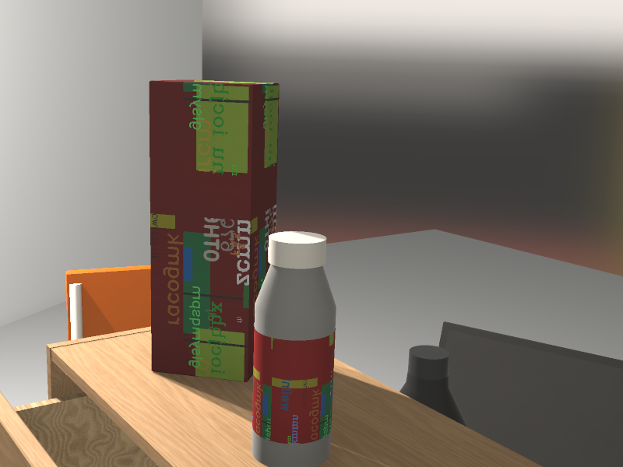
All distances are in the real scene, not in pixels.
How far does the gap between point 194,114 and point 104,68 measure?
4.35m

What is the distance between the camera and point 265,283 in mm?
408

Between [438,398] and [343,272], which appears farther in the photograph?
[343,272]

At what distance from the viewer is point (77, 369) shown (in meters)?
0.54

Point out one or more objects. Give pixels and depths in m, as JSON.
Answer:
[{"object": "box", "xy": [209, 221], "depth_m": 0.508}]

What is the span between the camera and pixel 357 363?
371.6cm

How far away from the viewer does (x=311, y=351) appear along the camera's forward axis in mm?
402

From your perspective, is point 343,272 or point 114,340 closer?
point 114,340

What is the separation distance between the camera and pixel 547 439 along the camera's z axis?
0.90 m

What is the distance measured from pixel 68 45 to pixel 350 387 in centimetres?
415.4

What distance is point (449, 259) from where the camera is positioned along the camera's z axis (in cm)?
581.8

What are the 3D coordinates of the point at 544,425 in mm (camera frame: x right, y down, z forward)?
(266, 219, 902)

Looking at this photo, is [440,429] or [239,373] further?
[239,373]

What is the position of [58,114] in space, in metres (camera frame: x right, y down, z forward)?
(-1.370, -0.644, 4.280)

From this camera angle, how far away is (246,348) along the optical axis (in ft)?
1.71

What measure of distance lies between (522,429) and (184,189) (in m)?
0.58

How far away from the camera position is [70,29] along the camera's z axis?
14.082ft

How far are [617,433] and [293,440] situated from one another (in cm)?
57.7
